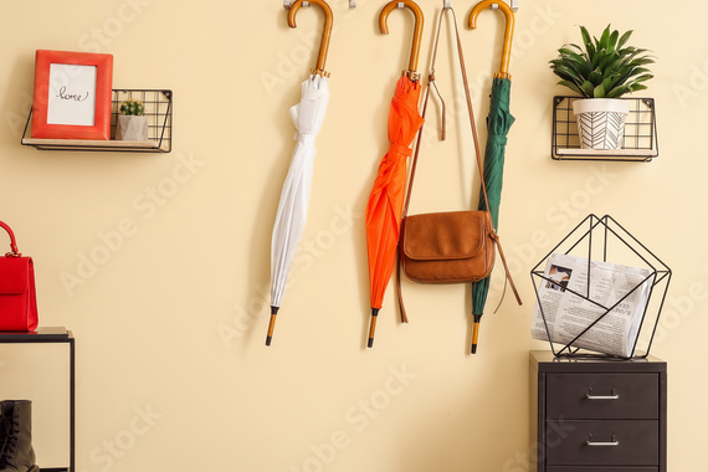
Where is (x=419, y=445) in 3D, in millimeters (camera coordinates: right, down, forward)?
(190, 608, 2380)

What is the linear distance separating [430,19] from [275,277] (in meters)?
0.87

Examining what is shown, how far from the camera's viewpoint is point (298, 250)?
2440 millimetres

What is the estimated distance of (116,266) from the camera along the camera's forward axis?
247 cm

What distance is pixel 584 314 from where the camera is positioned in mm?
2059

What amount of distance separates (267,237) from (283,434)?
574 millimetres

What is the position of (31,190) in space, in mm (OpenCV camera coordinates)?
(-937, -130, 2495)

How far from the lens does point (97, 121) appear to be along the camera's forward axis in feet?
7.87

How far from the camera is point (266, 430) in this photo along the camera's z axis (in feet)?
7.94

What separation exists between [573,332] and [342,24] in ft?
3.64

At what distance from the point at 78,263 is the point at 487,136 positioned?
124 cm

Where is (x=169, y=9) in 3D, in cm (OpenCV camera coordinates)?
(-53, -66, 249)

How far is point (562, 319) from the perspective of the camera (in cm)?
209

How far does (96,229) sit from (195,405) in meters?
0.59

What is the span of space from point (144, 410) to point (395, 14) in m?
1.37

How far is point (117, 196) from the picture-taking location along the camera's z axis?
97.7 inches

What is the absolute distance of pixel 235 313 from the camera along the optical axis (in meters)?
2.45

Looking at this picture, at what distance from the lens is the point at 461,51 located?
7.95 feet
